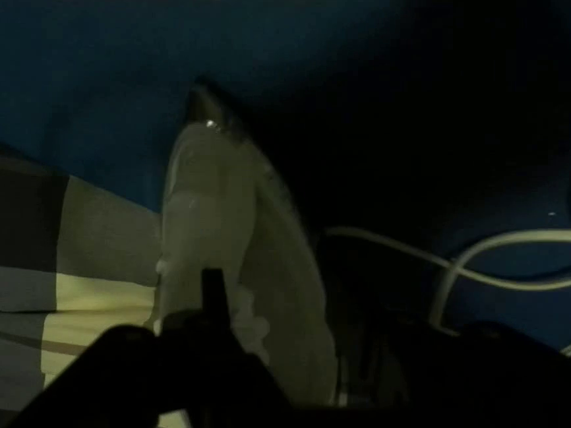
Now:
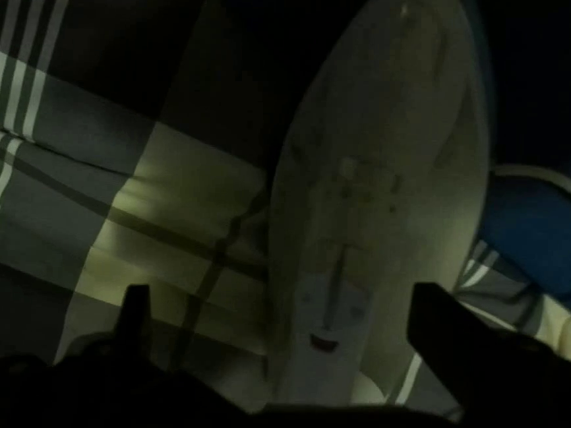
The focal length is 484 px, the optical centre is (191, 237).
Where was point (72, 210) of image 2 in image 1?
[18, 350]
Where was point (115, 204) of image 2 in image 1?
[44, 337]
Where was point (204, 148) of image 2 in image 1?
[95, 280]
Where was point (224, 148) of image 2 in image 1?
[109, 276]
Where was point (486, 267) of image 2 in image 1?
hidden
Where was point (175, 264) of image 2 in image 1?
hidden
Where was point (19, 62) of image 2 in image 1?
out of view
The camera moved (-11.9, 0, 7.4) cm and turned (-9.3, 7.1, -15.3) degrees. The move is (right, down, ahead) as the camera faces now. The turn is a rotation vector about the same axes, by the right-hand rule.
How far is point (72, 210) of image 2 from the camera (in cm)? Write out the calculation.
In image 1: (18, 350)
Lens distortion: small
Without the rotation = (18, 350) rotated by (9.3, -7.1, 15.3) degrees = (-64, 215)
Disparity in x = -64 - 72 = -136 px
Pixels from centre = -64 - 191 = -255 px
Depth = (focal length * move right - pixels from centre * move ahead) / disparity = (484 * (-11.9) - (-255) * 7.4) / (-136) = (-5759.6 - (-1887)) / (-136) = -3872.6 / (-136) = 28.5 cm
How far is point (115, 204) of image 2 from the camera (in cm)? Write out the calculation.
In image 1: (44, 337)
Lens distortion: small
Without the rotation = (44, 337) rotated by (9.3, -7.1, 15.3) degrees = (-33, 209)
Disparity in x = -33 - 115 = -148 px
Pixels from centre = -33 - 191 = -224 px
Depth = (focal length * move right - pixels from centre * move ahead) / disparity = (484 * (-11.9) - (-224) * 7.4) / (-148) = (-5759.6 - (-1657.6)) / (-148) = -4102 / (-148) = 27.7 cm
